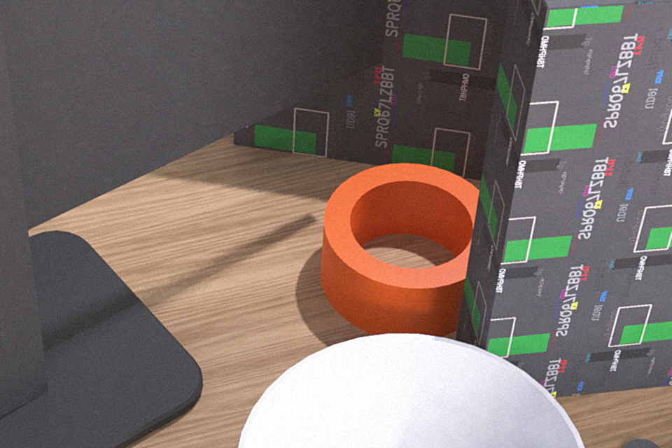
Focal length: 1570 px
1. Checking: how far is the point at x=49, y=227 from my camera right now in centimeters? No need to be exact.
101 centimeters
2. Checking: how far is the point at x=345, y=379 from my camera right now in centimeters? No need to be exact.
89 centimeters
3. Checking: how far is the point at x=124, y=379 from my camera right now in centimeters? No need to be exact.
92 centimeters
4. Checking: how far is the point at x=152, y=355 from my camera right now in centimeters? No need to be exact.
93 centimeters
